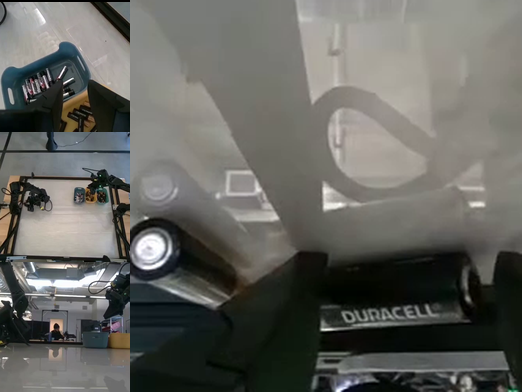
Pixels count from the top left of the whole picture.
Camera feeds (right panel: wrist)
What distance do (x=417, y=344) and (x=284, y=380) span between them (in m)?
0.07

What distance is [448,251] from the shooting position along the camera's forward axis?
0.11 meters

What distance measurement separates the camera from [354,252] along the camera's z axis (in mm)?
109

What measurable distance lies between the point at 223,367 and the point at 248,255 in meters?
0.05

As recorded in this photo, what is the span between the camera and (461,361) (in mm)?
131

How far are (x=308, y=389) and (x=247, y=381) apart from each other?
0.091ft

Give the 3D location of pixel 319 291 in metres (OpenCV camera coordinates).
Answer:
(-0.001, 0.016, 0.087)

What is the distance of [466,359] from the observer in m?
0.13

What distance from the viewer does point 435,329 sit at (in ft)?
0.43

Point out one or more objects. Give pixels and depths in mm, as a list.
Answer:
- black duracell battery (393, 314): 109 mm

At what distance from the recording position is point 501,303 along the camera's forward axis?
0.10 metres

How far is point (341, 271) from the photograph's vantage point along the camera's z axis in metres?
0.11

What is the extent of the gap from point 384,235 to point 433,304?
0.065 ft

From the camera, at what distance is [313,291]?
8.8cm

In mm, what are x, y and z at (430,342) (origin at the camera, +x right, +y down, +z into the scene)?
(27, 38, 131)
